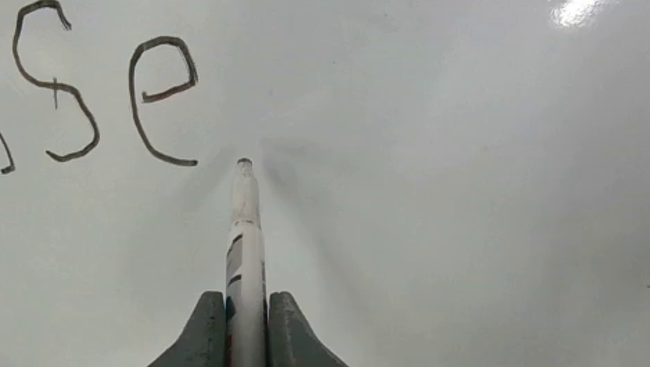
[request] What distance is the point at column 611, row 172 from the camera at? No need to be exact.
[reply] 18 centimeters
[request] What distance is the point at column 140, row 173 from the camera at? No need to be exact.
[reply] 20 centimeters
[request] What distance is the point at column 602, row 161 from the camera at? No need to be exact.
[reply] 18 centimeters
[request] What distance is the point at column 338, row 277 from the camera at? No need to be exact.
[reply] 21 centimeters
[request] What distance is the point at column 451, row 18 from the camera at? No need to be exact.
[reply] 17 centimeters
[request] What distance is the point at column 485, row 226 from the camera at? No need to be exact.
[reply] 20 centimeters
